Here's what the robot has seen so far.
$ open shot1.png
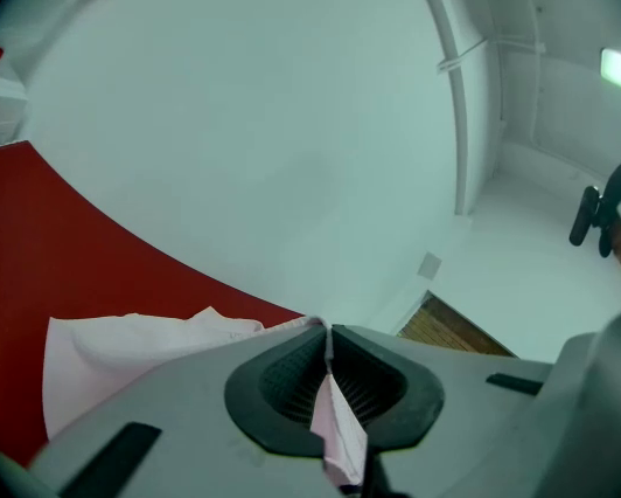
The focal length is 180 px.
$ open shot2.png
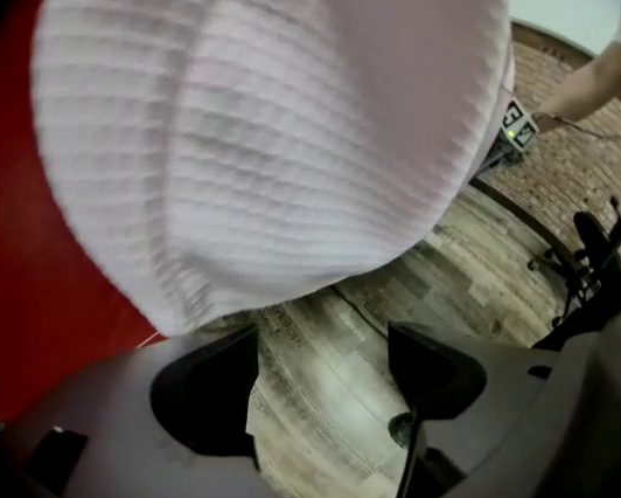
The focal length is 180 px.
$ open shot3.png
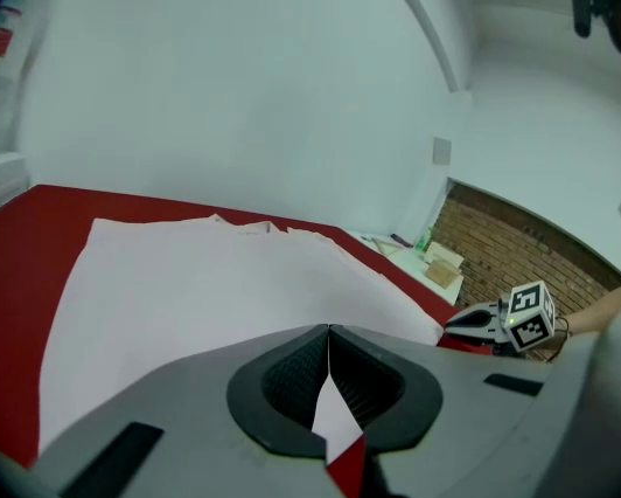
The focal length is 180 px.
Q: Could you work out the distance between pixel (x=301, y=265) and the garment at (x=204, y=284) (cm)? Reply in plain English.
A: distance from pixel (x=301, y=265) to the garment at (x=204, y=284) is roughly 19.9 centimetres
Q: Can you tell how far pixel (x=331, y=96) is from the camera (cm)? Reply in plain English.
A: The photo places pixel (x=331, y=96) at a depth of 52.4 centimetres.
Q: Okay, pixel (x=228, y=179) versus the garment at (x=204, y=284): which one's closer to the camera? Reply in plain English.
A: In the comparison between pixel (x=228, y=179) and the garment at (x=204, y=284), the closer to the camera is the garment at (x=204, y=284).
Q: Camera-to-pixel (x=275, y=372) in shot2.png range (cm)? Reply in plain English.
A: Pixel (x=275, y=372) in shot2.png lies at roughly 46.7 centimetres from the camera.
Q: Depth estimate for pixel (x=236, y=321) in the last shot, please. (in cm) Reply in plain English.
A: Looking through the camera, pixel (x=236, y=321) in the last shot is about 19.3 centimetres away.
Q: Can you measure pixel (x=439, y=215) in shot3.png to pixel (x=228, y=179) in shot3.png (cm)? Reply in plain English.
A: In the real scene, pixel (x=439, y=215) in shot3.png and pixel (x=228, y=179) in shot3.png are separated by 157.6 centimetres, point to point.
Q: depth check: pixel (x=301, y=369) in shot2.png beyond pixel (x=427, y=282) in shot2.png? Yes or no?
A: No.
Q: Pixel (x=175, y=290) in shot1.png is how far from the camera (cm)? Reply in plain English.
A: The depth of pixel (x=175, y=290) in shot1.png is 33.5 centimetres.
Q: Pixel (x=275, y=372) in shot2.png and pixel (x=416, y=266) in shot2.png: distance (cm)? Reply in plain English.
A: The distance from pixel (x=275, y=372) in shot2.png to pixel (x=416, y=266) in shot2.png is 67.1 centimetres.
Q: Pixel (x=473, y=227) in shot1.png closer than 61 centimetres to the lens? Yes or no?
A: No.
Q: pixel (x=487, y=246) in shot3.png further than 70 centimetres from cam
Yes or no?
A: Yes.
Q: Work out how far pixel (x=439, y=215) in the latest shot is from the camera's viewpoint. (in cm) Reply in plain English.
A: Pixel (x=439, y=215) in the latest shot lies at roughly 128.3 centimetres from the camera.
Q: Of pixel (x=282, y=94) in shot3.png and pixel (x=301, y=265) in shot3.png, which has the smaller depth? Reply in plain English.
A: Of pixel (x=282, y=94) in shot3.png and pixel (x=301, y=265) in shot3.png, the one in front from the camera's view is pixel (x=301, y=265) in shot3.png.
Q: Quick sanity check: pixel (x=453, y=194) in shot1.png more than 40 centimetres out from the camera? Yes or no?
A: Yes.
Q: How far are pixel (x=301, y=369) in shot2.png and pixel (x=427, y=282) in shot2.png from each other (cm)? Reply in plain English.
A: Pixel (x=301, y=369) in shot2.png and pixel (x=427, y=282) in shot2.png are 58.3 centimetres apart.
